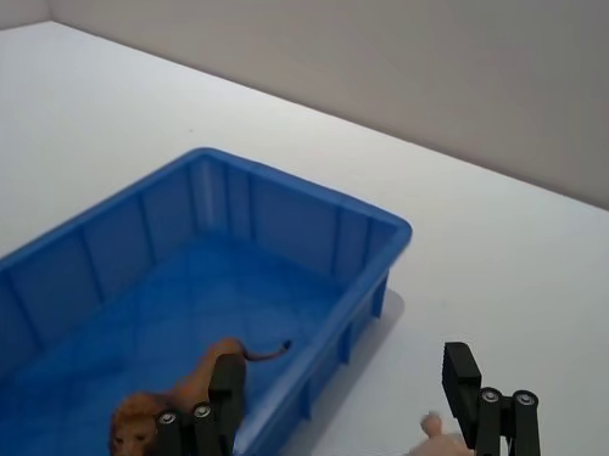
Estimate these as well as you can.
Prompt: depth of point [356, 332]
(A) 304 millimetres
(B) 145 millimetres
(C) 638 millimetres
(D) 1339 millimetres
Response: A

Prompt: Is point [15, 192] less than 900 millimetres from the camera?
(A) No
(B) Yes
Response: B

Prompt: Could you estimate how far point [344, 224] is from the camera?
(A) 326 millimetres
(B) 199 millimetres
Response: A

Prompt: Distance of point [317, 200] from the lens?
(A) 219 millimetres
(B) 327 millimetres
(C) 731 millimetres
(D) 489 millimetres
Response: B

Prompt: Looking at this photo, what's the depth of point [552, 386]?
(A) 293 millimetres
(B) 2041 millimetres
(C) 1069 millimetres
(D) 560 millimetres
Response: A

